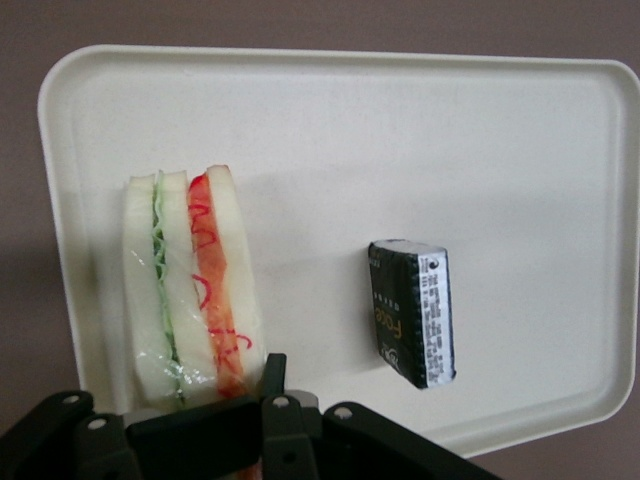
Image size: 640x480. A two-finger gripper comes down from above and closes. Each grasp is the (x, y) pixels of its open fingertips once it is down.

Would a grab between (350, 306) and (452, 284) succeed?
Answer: Yes

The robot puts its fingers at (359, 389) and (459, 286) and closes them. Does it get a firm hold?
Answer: Yes

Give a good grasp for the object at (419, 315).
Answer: [[396, 379], [431, 234]]

